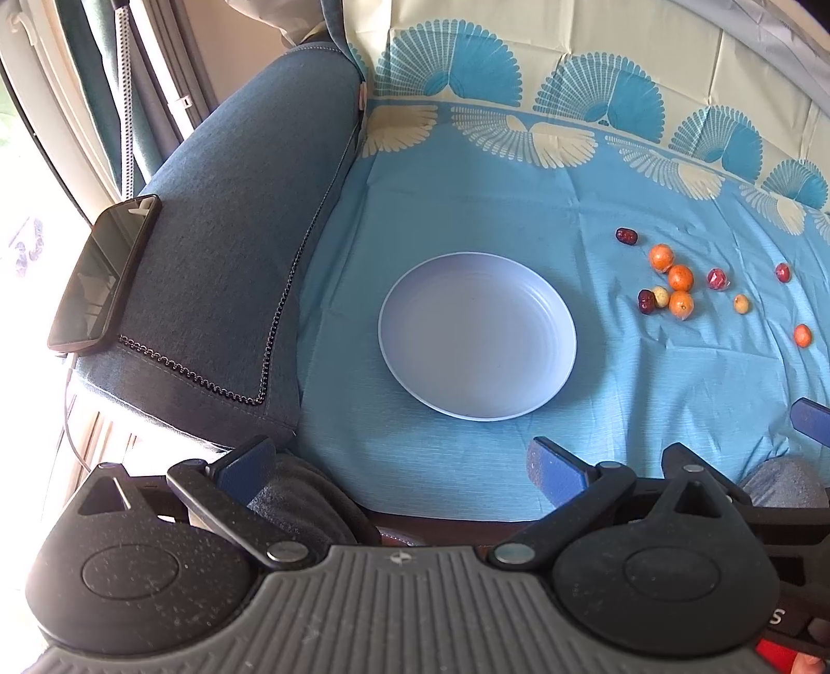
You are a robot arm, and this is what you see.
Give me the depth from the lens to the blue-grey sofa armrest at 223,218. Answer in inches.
11.9 in.
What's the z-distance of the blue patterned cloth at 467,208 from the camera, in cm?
49.4 cm.
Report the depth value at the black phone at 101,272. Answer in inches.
9.4 in.
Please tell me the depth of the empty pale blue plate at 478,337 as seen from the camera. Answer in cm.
38.3 cm.
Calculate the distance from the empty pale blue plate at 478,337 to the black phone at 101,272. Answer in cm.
35.3 cm.
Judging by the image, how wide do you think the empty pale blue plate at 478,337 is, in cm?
19.7 cm.
